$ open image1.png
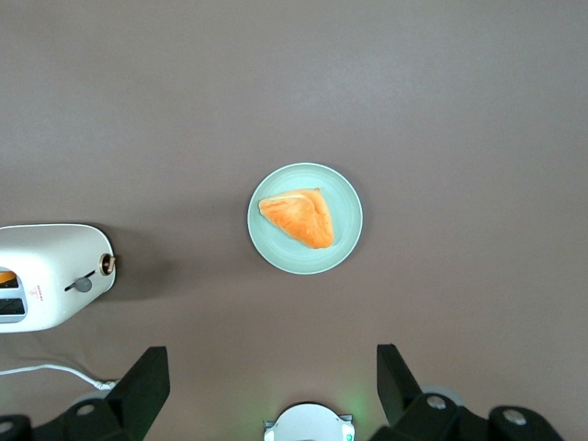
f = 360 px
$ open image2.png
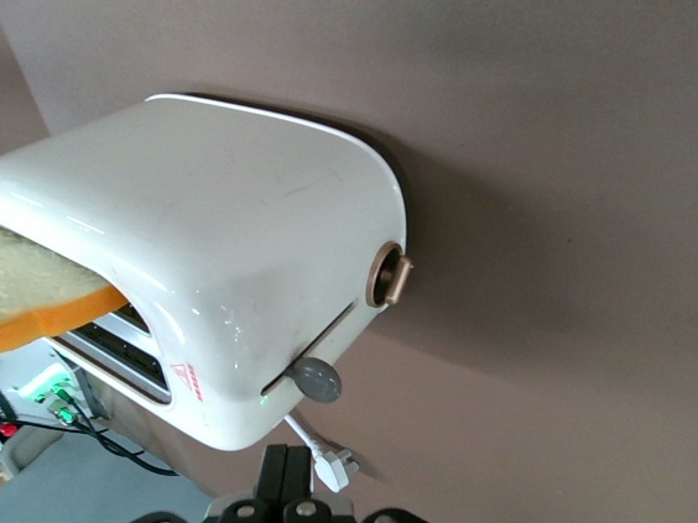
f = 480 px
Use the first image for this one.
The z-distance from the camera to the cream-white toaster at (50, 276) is 50.3 centimetres.
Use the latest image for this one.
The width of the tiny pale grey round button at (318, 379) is 2.4 centimetres.
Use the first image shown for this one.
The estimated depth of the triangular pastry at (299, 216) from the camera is 59.3 centimetres.
